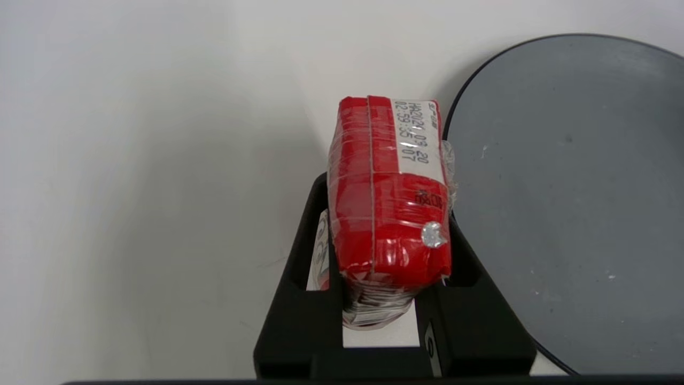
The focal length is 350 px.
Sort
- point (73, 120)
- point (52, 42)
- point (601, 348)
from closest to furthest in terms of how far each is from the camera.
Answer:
point (601, 348), point (73, 120), point (52, 42)

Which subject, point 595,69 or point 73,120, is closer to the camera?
point 73,120

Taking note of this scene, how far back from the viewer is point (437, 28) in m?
0.260

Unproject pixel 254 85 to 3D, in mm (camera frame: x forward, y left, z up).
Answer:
(227, 61, 73)

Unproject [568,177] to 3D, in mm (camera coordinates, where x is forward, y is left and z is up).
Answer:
(212, -137, 12)

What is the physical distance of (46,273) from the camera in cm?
17.3

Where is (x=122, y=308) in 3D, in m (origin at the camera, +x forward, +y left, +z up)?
(0.169, 0.111, -0.055)

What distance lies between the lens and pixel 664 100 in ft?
0.766

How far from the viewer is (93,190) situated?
0.191 meters

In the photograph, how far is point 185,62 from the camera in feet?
0.755

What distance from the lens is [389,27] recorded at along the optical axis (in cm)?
25.7

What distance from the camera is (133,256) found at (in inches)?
7.05

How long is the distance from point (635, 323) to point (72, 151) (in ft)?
1.072

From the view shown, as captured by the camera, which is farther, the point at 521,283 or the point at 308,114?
the point at 308,114

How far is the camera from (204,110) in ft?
0.710

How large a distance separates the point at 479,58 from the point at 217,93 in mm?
186

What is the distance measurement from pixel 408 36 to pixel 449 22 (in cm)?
3.8

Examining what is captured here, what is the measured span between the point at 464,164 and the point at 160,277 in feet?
0.579

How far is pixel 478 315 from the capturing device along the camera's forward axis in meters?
0.071

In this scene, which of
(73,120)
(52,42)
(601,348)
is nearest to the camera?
(601,348)

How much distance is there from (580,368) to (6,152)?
1.067ft

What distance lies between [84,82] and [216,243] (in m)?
0.142
